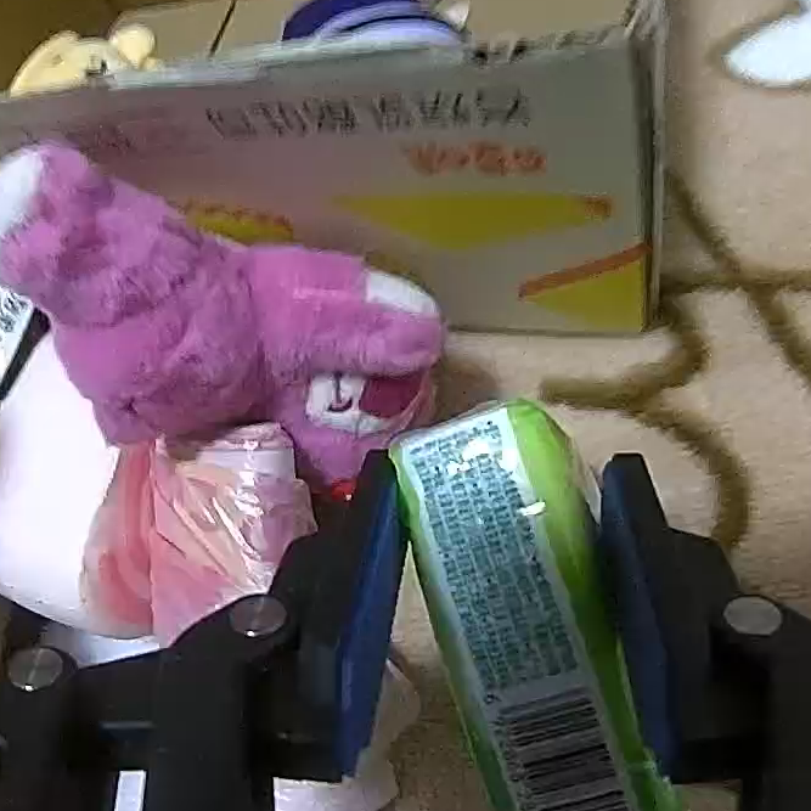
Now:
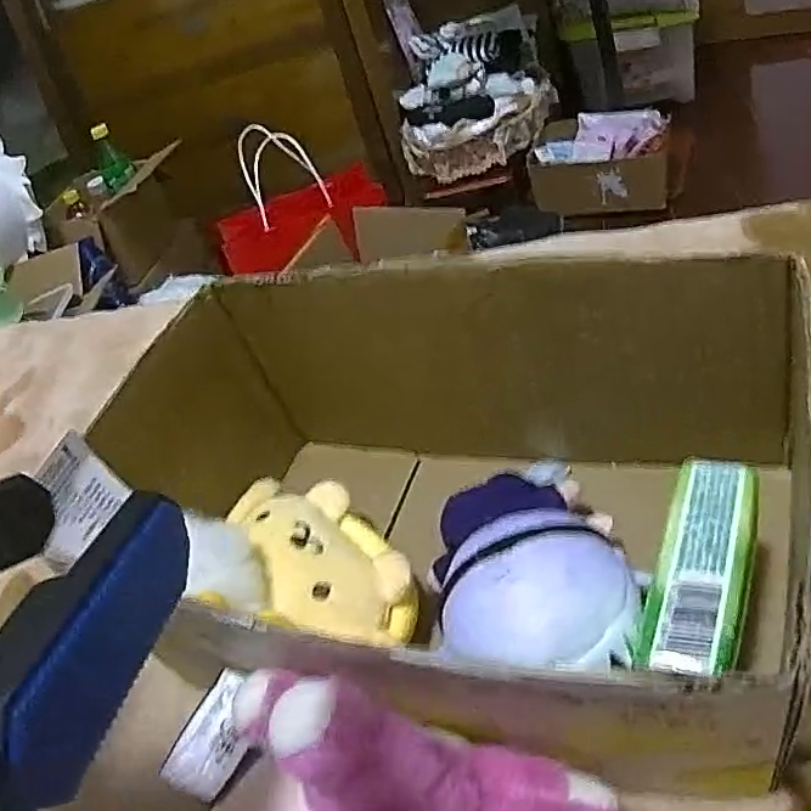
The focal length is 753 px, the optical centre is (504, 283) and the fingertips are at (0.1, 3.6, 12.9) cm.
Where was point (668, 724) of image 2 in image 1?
[478, 163]
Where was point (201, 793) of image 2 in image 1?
out of view
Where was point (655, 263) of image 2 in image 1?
out of view
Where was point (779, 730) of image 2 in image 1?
[635, 186]
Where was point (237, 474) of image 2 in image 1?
[36, 39]
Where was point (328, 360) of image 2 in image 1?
out of view
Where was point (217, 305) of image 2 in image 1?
out of view
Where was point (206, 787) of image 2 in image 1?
out of view
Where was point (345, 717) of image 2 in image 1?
[55, 178]
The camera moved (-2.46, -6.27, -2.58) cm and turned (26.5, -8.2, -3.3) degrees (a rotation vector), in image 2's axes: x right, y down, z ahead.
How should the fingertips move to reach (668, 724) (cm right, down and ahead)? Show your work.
Match in image 1: (478, 163)
Lens distortion: too large to triangulate
Depth by eye ≈ 14.9 cm
Right of the camera ≈ 3.8 cm
Down from the camera ≈ 10.1 cm
Offset = (right, down, depth) - fingertips = (3.8, 10.1, 14.9) - (0.1, 3.6, 12.9) = (3.7, 6.5, 2.0) cm
If I closed now, would that point be between the fingertips? no
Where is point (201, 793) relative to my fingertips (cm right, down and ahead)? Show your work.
Match in image 1: out of view, so can't triangulate
Depth by eye ≈ 17.7 cm
Right of the camera ≈ -9.3 cm
Down from the camera ≈ 15.6 cm
Offset = (right, down, depth) - fingertips = (-9.3, 15.6, 17.7) - (0.1, 3.6, 12.9) = (-9.4, 12.0, 4.8) cm
If I closed now, would that point be between the fingertips? no
